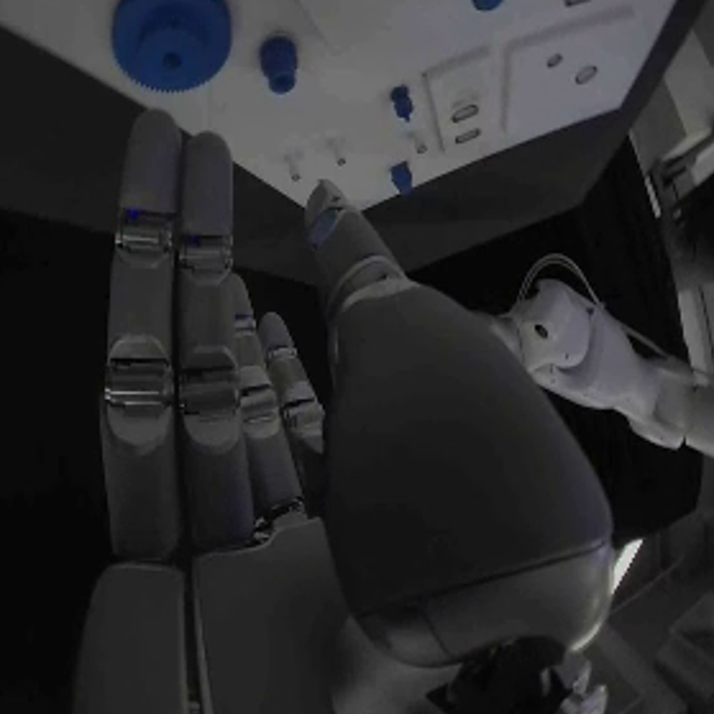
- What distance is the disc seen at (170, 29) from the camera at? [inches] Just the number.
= 4.4
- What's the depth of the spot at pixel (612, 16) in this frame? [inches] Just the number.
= 6.3
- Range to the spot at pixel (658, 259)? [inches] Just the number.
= 43.0
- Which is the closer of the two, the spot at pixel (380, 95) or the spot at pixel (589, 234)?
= spot at pixel (380, 95)
